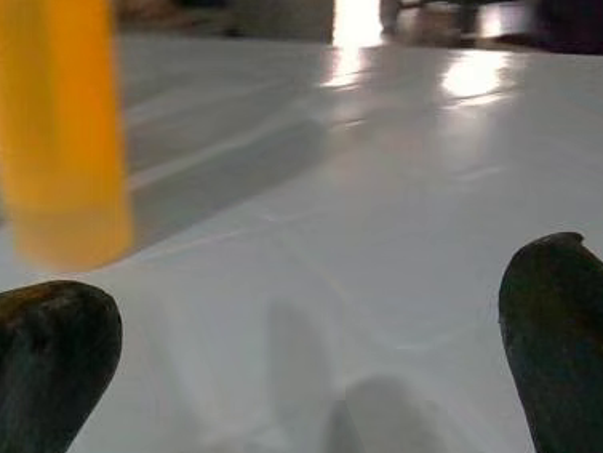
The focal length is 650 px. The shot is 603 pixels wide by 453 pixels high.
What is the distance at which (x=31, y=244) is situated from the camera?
9.85 inches

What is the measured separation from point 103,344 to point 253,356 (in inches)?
4.91

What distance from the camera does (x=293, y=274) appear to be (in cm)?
26.3

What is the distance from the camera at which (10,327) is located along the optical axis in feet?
0.226

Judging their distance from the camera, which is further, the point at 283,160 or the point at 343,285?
the point at 283,160

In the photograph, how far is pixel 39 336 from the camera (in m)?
0.074

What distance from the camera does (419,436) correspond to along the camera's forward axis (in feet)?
0.597

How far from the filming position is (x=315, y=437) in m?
0.180

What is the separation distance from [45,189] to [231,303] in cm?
8.2

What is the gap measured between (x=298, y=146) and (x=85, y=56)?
200mm

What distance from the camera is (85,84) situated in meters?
0.224

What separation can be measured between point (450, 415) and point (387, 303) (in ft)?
0.201

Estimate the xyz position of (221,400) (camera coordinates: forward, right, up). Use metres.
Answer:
(0.192, -0.024, -0.053)

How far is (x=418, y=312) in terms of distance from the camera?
0.780 ft

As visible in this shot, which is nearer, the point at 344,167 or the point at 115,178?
the point at 115,178

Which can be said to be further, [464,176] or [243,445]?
[464,176]

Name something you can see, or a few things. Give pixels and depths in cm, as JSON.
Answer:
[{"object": "orange squeeze bottle", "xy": [45, 74], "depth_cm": 21.6}]

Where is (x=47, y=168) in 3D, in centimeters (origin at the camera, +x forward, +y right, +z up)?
(23.3, -9.4, 2.1)
